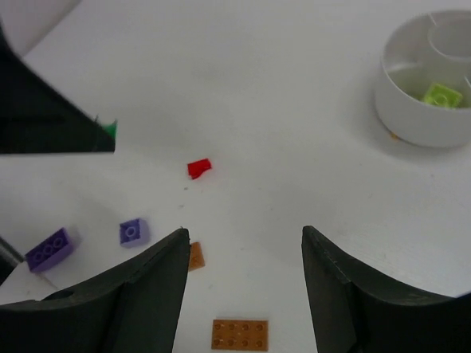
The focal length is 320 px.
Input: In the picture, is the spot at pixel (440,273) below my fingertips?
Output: yes
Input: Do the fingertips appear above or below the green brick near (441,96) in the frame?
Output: below
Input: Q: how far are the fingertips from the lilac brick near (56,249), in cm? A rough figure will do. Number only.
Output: 39
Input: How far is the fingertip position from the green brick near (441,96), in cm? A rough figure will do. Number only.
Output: 30
